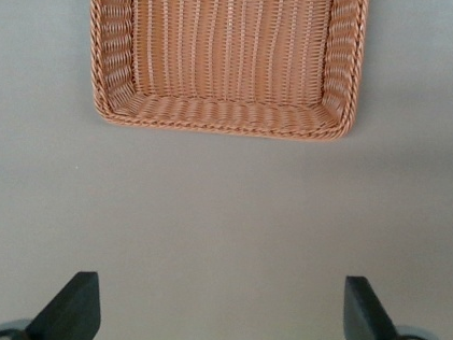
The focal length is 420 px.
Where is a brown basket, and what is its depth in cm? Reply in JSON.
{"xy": [227, 33], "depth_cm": 58.5}
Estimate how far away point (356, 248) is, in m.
0.654
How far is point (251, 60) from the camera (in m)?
0.592
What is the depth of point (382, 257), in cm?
65.6
